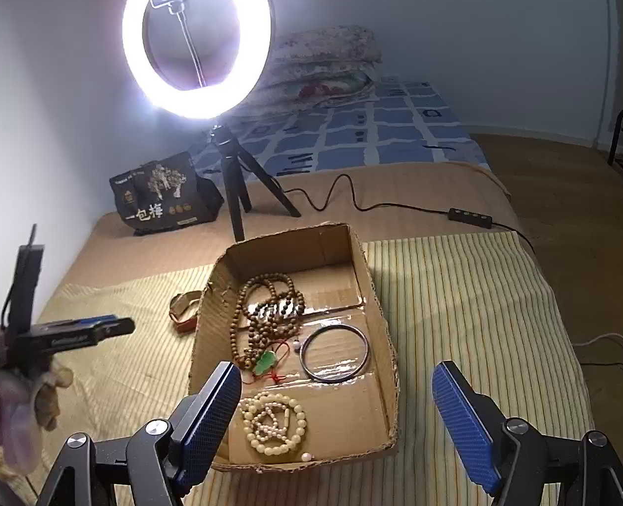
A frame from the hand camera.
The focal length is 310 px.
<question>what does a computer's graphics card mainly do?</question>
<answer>it handles the work of drawing images and video for the screen.</answer>
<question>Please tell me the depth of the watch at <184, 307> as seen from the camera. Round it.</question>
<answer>About 0.39 m</answer>
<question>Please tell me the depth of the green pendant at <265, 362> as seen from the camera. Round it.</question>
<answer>About 0.30 m</answer>
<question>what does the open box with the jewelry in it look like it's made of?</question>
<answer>brown cardboard</answer>
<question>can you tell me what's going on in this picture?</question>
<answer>a robot gripper is over a bed where an open box holds beaded jewelry and a bangle, with a lit ring light on a tripod and a black bag behind it.</answer>
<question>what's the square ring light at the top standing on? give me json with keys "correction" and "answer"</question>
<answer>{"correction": "the ring light is round, not square", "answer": "a black tripod"}</answer>
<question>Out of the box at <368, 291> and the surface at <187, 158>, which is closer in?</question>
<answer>The box at <368, 291></answer>
